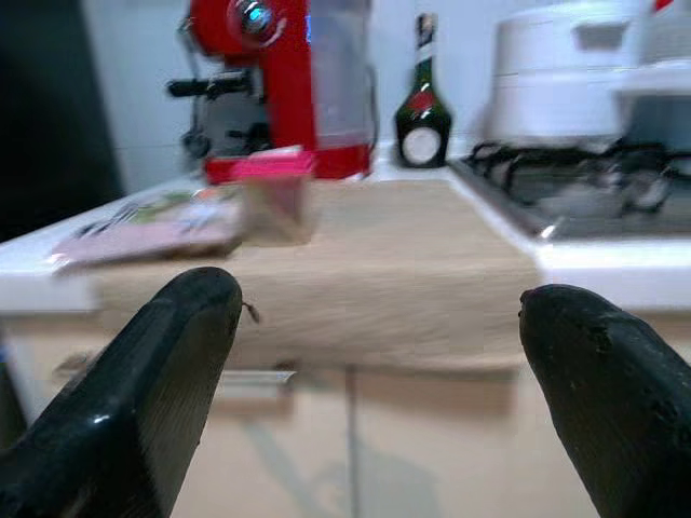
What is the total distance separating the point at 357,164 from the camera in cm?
65.2

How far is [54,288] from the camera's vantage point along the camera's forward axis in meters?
0.360

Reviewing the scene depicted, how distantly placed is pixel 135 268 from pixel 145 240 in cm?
2.3

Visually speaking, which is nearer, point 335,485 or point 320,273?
point 320,273

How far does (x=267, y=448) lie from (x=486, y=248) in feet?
0.902

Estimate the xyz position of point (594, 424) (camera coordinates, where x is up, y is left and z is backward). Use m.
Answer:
(-0.029, -0.043, -0.074)

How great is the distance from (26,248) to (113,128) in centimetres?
56.5

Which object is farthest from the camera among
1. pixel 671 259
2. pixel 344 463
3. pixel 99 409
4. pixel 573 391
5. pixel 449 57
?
pixel 449 57

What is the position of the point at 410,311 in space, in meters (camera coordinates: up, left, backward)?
(-0.044, -0.049, -0.328)

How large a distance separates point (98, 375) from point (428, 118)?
698mm

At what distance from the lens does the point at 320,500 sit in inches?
17.07

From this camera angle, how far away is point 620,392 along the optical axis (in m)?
0.067

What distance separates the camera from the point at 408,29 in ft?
2.441

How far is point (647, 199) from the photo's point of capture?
419mm

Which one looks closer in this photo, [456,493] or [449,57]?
[456,493]

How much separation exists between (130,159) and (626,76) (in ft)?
2.820

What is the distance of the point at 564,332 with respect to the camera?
0.082 m

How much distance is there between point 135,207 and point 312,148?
286mm

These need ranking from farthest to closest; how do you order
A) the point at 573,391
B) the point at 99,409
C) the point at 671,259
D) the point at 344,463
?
the point at 344,463 → the point at 671,259 → the point at 573,391 → the point at 99,409

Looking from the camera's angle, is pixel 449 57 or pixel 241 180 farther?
pixel 449 57

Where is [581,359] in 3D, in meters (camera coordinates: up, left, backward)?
(-0.019, -0.042, -0.076)

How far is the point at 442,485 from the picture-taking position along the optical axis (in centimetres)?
41.3

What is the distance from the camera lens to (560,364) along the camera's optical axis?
84 millimetres
